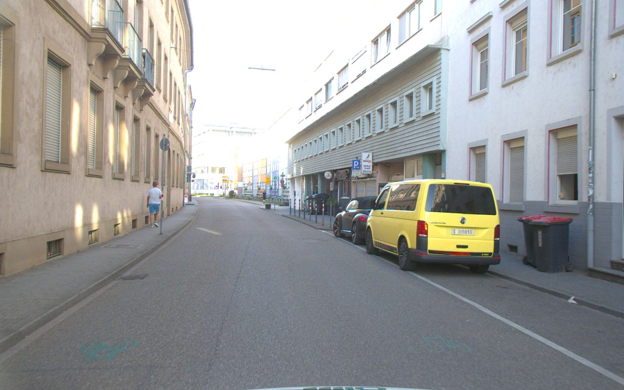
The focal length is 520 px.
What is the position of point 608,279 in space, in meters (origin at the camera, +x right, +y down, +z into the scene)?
(5.32, 1.52, 9.58)

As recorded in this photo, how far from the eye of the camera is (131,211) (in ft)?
60.4

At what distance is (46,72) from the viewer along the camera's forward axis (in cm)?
995

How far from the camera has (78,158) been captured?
11972 mm

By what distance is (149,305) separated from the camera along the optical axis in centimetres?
715

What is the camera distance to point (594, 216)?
10.4 metres

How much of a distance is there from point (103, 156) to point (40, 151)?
4532 millimetres

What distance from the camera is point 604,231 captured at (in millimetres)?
10129

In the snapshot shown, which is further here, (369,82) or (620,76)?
(369,82)

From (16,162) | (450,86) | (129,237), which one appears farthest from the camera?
(450,86)

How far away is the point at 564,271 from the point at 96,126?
468 inches

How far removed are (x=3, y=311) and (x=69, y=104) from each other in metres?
6.17

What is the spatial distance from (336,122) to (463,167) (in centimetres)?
1742

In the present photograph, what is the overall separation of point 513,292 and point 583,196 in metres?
3.21

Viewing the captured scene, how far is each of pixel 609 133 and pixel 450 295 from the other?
468cm

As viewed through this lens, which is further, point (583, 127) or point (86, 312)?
point (583, 127)

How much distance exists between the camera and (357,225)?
16572 millimetres

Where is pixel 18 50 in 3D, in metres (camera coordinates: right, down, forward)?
(-4.99, -2.25, 8.77)

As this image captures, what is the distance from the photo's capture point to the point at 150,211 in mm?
20687

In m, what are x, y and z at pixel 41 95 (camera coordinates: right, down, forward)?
(-5.10, -1.71, 9.71)

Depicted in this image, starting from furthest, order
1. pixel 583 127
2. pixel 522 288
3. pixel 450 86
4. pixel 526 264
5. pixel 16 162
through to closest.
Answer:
pixel 450 86 > pixel 526 264 > pixel 583 127 > pixel 522 288 > pixel 16 162

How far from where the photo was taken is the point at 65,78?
1135 cm
